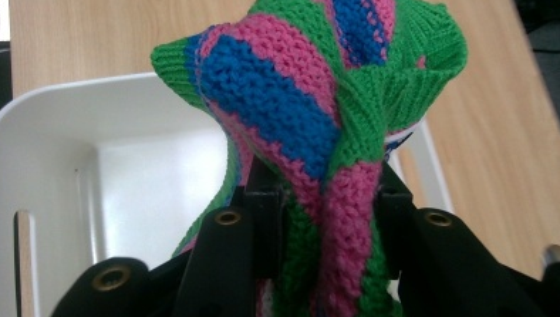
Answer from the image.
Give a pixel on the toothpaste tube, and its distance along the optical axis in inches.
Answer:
Can't see any toothpaste tube.
